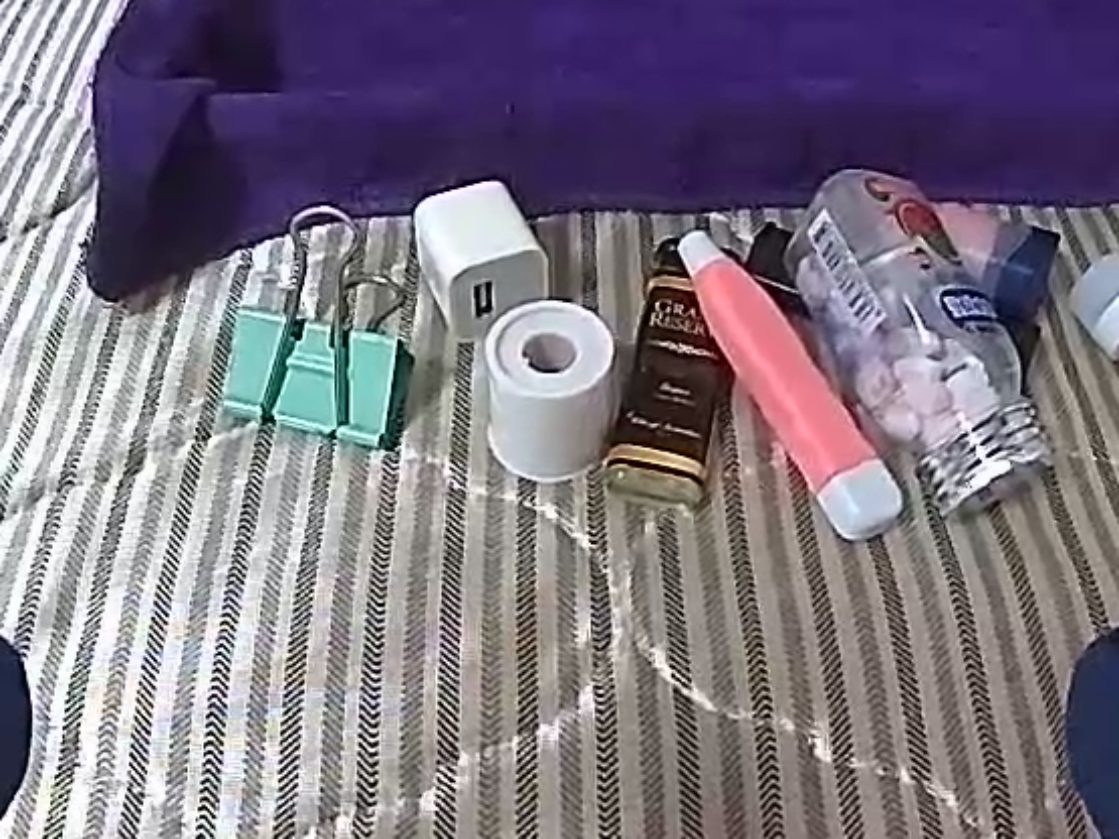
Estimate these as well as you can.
With the photo rotated by two full turns, is the dark mini bottle @ (668, 384) to the right or left of the white charger?
A: right
B: left
-> A
If the white charger and the pink tube traded places in a tray, with the pink tube moving to where the white charger is, which way in the image would the pink tube move, right or left?
A: left
B: right
-> A
Which side of the photo is the pink tube on, left or right?
A: right
B: left
-> A
